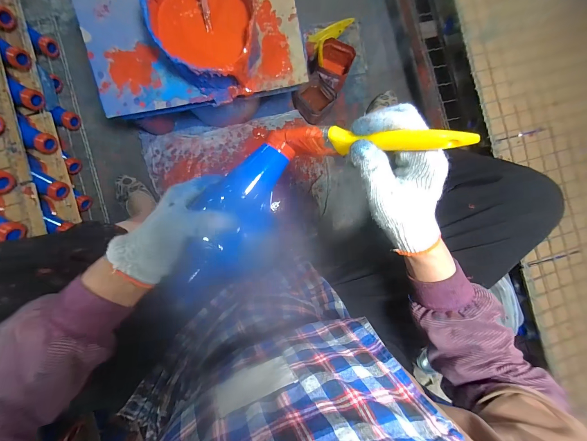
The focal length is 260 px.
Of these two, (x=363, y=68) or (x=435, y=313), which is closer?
(x=435, y=313)

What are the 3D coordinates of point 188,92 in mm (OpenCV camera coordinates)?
(-193, -235, 481)

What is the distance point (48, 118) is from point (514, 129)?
102.8cm

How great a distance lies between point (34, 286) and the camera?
0.299 meters

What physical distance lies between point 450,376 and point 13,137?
816 millimetres

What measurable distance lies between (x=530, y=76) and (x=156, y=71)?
2.516ft

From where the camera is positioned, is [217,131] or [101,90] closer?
[101,90]

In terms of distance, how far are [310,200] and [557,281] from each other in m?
0.558

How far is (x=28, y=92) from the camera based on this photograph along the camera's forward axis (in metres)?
0.535

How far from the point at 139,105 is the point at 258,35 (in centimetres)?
25.0

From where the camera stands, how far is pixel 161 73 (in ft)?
1.535

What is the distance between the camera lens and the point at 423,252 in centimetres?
26.0

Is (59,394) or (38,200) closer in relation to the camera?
(59,394)

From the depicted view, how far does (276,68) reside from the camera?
0.488m

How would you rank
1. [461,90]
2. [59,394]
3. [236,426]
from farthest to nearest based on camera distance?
1. [461,90]
2. [59,394]
3. [236,426]

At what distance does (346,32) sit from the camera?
0.736 m

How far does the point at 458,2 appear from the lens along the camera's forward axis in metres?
0.551

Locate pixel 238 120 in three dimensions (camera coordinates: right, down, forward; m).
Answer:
(-0.144, -0.257, 0.677)

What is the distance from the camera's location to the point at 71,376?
0.238m

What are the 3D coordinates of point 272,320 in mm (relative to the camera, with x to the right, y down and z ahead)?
(-27, 130, 337)

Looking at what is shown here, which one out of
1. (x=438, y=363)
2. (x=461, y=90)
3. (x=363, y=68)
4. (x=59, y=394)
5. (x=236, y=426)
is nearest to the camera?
(x=236, y=426)

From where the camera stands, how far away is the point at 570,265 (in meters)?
0.540

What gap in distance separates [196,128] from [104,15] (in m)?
0.278
